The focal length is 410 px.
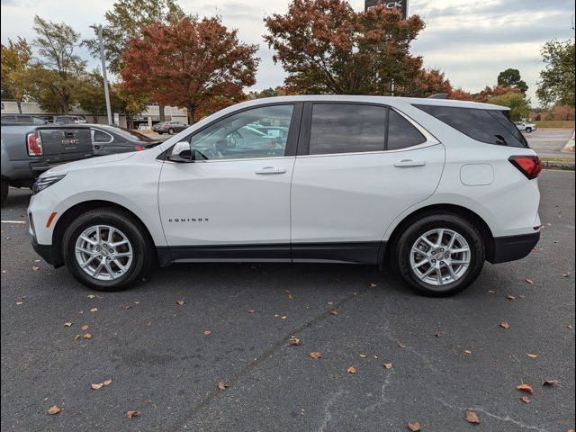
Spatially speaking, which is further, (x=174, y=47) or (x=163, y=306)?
(x=174, y=47)

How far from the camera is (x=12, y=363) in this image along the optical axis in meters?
2.68

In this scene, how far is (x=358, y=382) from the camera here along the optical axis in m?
2.52

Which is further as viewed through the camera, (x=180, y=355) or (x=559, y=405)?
(x=180, y=355)

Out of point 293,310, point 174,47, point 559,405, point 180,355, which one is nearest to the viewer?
point 559,405

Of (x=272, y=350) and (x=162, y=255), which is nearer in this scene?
(x=272, y=350)

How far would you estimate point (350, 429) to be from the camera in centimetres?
214

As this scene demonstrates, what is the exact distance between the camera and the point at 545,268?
446 cm

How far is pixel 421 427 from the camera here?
2.15 meters

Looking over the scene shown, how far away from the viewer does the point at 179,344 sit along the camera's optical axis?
2.94 meters

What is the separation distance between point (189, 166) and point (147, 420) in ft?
6.88

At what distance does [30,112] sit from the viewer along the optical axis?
44156 mm

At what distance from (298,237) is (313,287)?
620 mm

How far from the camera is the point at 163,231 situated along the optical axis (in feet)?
12.1

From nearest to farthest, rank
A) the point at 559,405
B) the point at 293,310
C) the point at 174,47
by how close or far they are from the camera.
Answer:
the point at 559,405 → the point at 293,310 → the point at 174,47

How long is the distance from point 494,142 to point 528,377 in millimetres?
1994

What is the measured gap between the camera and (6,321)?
10.7ft

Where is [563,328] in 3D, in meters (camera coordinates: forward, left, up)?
(3.16, -2.13, -0.87)

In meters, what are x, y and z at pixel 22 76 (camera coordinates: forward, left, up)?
(32.22, 20.96, 10.96)

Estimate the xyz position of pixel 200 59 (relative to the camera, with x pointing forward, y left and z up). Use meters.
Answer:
(17.67, 3.79, 6.75)

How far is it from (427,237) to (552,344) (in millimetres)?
1221

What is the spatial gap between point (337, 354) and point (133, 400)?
1.32m

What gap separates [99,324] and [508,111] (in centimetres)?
409
